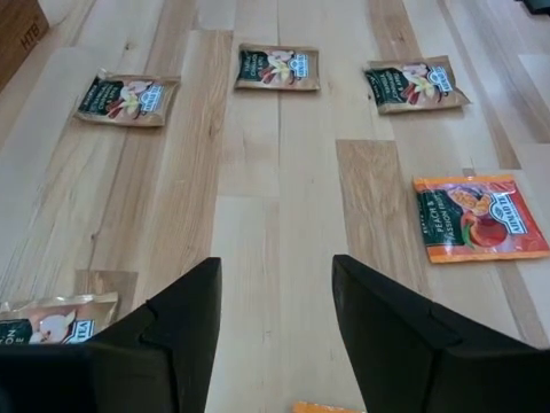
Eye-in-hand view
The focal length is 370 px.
Question: Determine whether the orange sachet at <478, 224> is wider than 5.9 inches. True or false?
Answer: False

